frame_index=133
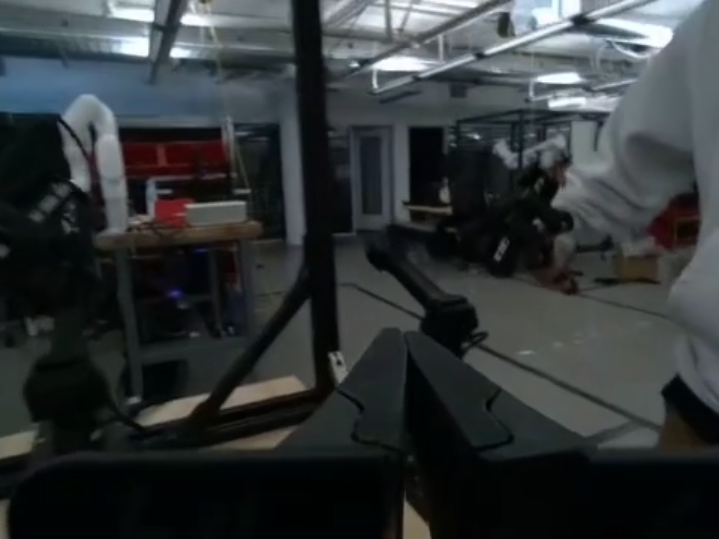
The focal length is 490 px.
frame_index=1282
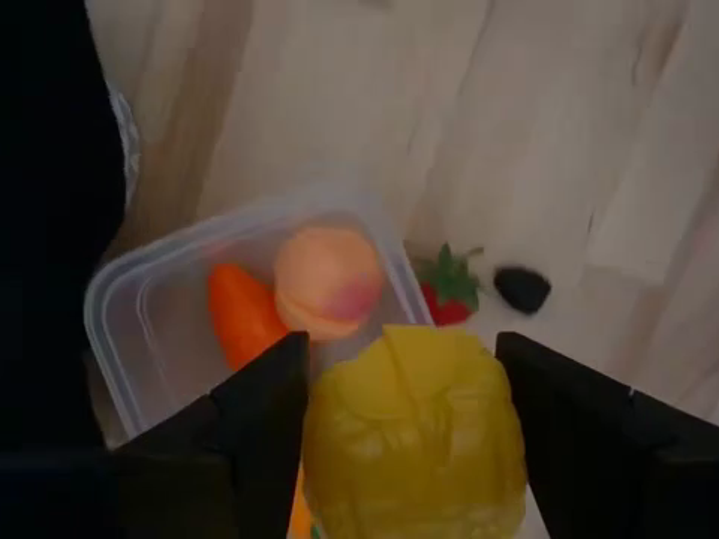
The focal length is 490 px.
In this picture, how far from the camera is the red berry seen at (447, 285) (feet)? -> Around 0.8 feet.
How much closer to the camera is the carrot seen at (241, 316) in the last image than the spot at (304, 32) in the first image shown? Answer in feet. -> 1.6 feet.
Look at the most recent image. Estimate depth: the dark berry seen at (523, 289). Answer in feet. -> Around 0.8 feet.
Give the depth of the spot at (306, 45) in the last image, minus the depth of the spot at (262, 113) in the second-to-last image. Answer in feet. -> -17.4 feet.
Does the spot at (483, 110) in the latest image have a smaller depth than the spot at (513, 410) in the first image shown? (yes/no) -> No.
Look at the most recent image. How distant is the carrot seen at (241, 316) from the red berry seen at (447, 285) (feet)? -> Around 0.3 feet.
